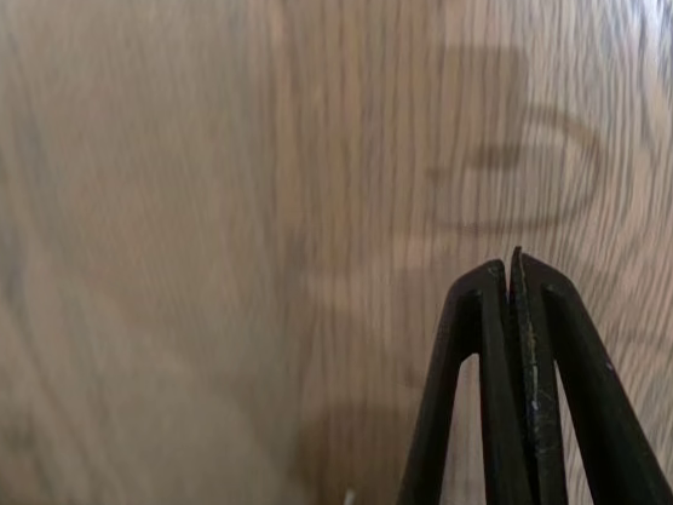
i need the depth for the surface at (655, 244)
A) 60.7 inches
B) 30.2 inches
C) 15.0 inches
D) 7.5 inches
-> C
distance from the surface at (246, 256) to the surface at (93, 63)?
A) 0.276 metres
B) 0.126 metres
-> B
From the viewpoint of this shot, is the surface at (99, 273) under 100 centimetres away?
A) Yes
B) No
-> A
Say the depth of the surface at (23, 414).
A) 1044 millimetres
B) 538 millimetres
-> B
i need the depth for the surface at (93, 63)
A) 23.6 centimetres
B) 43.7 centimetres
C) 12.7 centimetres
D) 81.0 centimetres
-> B
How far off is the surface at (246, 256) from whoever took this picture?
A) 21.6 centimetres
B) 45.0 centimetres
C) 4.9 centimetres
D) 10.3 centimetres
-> B
